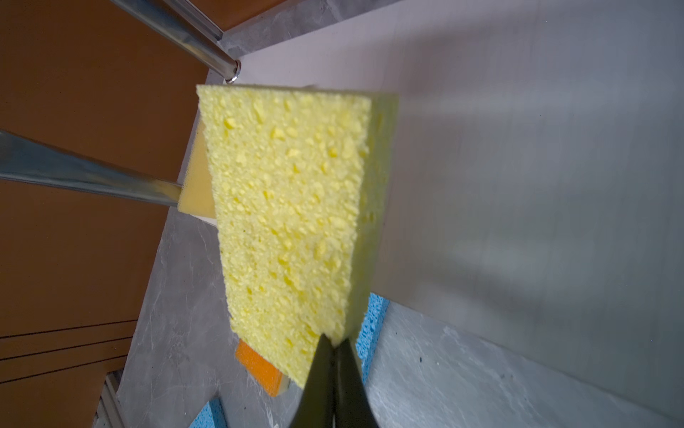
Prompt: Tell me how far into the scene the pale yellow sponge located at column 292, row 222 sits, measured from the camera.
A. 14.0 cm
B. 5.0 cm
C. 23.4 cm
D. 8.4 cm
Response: D. 8.4 cm

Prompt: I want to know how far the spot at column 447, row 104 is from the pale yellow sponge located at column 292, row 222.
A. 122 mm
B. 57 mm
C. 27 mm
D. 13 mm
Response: A. 122 mm

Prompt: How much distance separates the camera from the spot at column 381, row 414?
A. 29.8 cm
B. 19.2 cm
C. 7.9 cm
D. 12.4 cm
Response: B. 19.2 cm

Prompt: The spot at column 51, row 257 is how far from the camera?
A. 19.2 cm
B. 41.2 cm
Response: B. 41.2 cm

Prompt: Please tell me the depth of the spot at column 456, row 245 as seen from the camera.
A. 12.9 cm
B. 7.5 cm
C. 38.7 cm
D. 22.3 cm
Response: A. 12.9 cm

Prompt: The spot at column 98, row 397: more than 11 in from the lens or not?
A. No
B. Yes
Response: B. Yes

